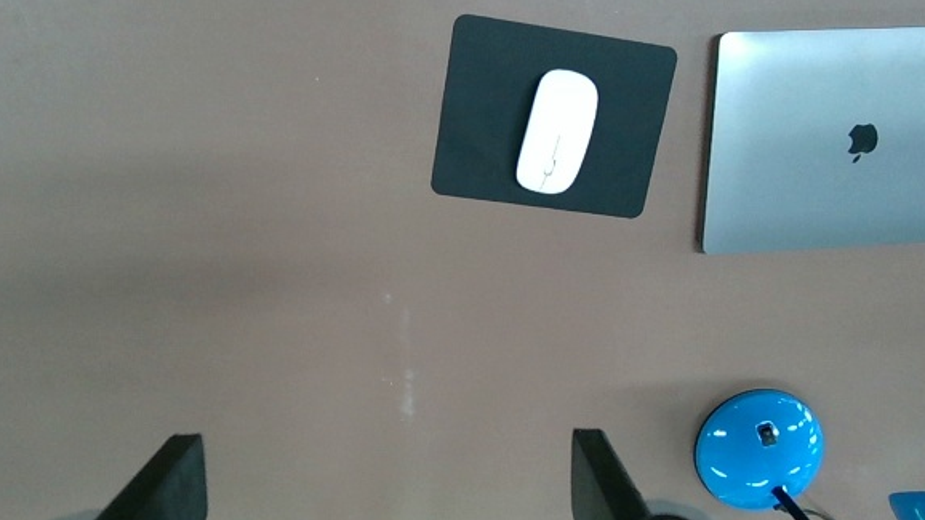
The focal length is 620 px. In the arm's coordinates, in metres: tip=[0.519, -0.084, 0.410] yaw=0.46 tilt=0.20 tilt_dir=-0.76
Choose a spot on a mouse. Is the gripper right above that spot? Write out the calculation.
Mouse: at (562, 117)
Going straight down, the gripper lands at: (386, 155)
Gap right in the picture ≈ 0.158 m
Gap up in the picture ≈ 0.031 m
Picture right, in the arm's axes = (cos(yaw), sin(yaw)) = (cos(0.46), sin(0.46)) = (0.896, 0.444)
Picture up, in the arm's axes = (-sin(yaw), cos(yaw)) = (-0.444, 0.896)
Move = gap right × picture right + gap up × picture up = 0.158 × (0.896, 0.444) + 0.031 × (-0.444, 0.896) = (0.128, 0.098) m
Goal = tip + move = (0.519, -0.084) + (0.128, 0.098) = (0.647, 0.014) m
Distance to move = √(0.128² + 0.098²) = 0.161 m
Lined up (within 0.02 m)? 0.161 ≥ 0.02, so no
